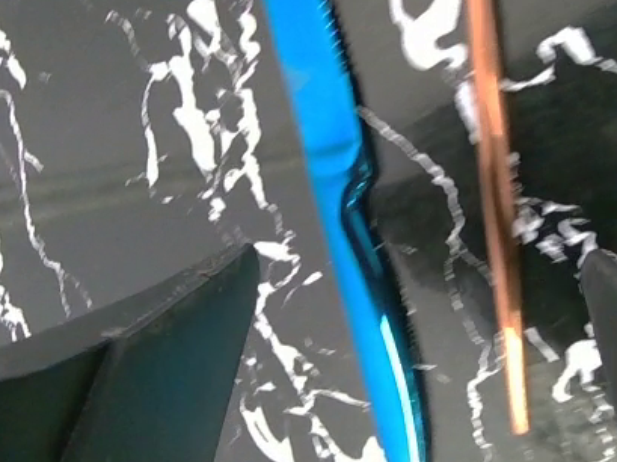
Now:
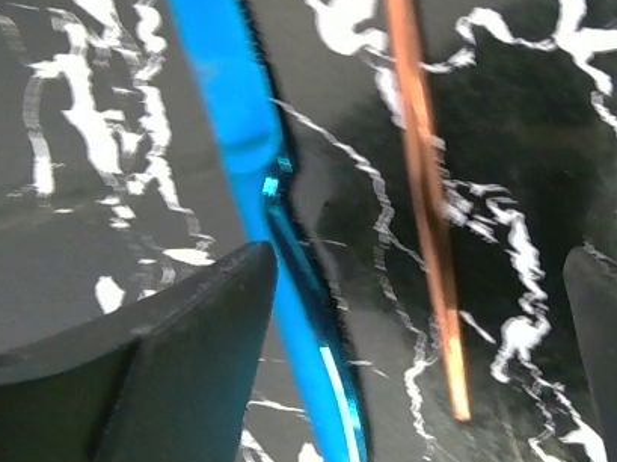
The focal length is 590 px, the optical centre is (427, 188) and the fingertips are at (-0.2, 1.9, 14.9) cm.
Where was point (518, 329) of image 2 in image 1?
[583, 351]
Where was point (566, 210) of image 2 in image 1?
out of view
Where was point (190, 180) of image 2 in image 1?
[277, 177]
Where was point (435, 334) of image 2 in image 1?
[498, 346]
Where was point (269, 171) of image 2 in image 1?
[349, 176]
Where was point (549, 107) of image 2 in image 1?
out of view
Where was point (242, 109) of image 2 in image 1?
[327, 117]
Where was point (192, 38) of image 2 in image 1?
[285, 48]
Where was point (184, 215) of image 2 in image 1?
[270, 210]
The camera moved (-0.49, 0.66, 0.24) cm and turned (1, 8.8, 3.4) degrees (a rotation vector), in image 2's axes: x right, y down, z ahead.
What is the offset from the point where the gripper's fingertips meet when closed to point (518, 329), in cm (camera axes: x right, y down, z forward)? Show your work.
In image 1: (583, 351)
Lens distortion: small
Without the rotation = (583, 351) rotated by (-1, -8.8, -3.4) degrees = (499, 351)
Parallax in y = 351 - 329 = 22 px
Pixels from centre = 351 - 188 = 163 px
Depth = (focal length · move down - pixels from centre · move ahead) / parallax = (590 · 0.66 - 163 · 0.24) / 22 = (389.4 - 39.12) / 22 = 350.28 / 22 = 15.9 cm
Right of the camera = (x - centre x) · depth / focal length = (518 - 427) · 15.9 / 590 = 2.5 cm
Down from the camera = (y - centre y) · depth / focal length = (329 - 188) · 15.9 / 590 = 3.8 cm
From the fingertips = (right, down, depth) - fingertips = (2.5, 3.8, 15.9) - (-0.2, 1.9, 14.9) = (2.7, 1.9, 1.0) cm
If I closed now, would that point be between the fingertips? no
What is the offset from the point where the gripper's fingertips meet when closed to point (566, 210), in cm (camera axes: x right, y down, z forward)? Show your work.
In image 1: out of view, so can't triangulate
Depth ≈ 15.6 cm
Right of the camera = (x - centre x) · depth / focal length = (566 - 427) · 15.6 / 590 = 3.7 cm
Down from the camera = (y - centre y) · depth / focal length = (210 - 188) · 15.6 / 590 = 0.6 cm
From the fingertips = (right, down, depth) - fingertips = (3.7, 0.6, 15.6) - (-0.2, 1.9, 14.9) = (3.9, -1.3, 0.7) cm
If I closed now, would that point be between the fingertips? maybe
